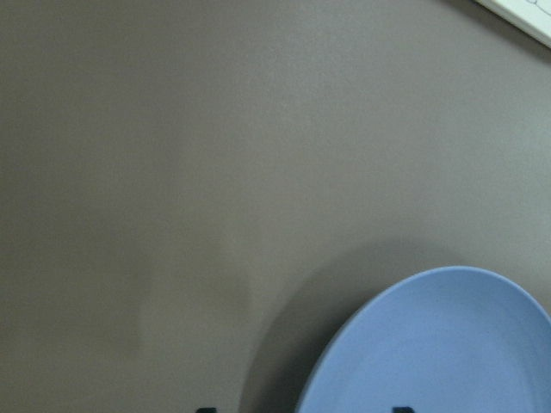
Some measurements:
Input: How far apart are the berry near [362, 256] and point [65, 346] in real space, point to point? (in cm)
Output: not visible
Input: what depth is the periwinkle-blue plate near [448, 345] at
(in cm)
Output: 25.8
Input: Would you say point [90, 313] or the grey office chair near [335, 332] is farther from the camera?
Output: not found
